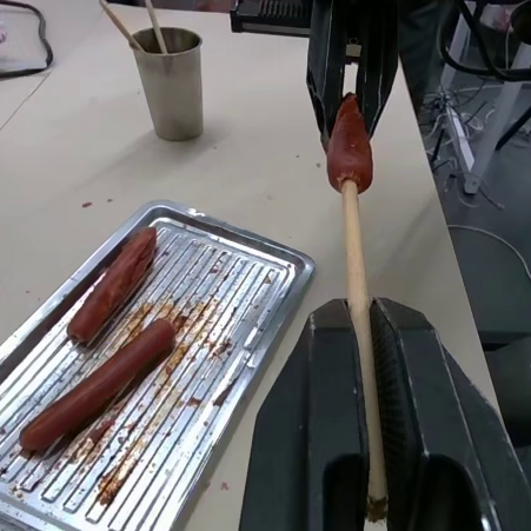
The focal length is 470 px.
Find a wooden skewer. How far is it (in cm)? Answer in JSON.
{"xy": [160, 38], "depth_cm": 39.8}
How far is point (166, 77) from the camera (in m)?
0.40
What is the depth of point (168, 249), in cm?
33.3
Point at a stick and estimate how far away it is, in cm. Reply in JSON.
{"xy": [354, 247], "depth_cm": 12.0}
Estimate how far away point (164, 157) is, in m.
0.42
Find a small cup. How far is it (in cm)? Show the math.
Position in the image: (171, 77)
Edges: (166, 27), (168, 139)
Apparent span = √((168 - 166)² + (139 - 27)²) = 112 px
True span ≈ 9.6 cm
Depth = focal length × true span / apparent span = 470 × 9.6 / 112 = 40.3 cm
